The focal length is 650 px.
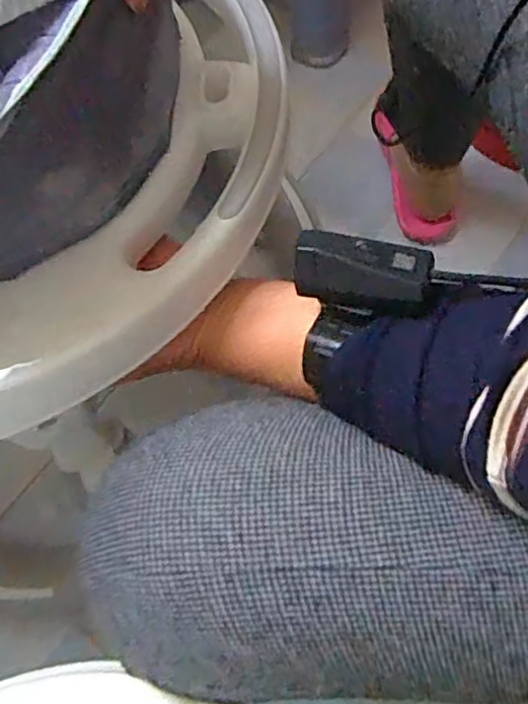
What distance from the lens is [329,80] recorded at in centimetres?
102.1

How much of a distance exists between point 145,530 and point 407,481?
0.420 feet

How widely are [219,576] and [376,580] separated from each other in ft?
0.230

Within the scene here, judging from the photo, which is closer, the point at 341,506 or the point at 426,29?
the point at 341,506

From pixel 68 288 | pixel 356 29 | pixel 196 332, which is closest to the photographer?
pixel 68 288

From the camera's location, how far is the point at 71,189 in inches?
13.64

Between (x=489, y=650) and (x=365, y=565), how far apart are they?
0.070m

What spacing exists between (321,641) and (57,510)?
1.915ft

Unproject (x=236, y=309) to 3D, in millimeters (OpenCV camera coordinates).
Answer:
(-18, -28, 416)

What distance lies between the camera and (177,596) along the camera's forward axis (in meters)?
0.308

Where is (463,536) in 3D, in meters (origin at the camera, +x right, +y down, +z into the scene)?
(0.092, 0.084, 0.315)

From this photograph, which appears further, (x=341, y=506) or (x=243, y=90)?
(x=243, y=90)

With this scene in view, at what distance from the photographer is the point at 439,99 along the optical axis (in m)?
0.798

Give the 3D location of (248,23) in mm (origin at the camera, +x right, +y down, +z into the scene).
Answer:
(-11, -241, 453)

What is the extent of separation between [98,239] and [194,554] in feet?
0.629

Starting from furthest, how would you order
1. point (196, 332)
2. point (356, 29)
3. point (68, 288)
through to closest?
point (356, 29), point (196, 332), point (68, 288)

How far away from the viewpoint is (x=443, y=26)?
54.0 cm

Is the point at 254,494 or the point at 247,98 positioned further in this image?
the point at 247,98

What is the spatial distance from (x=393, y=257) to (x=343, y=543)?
0.462ft

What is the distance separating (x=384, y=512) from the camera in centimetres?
31.7

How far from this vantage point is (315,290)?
35.1cm

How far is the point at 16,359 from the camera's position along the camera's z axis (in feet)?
1.205

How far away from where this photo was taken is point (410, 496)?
0.322m
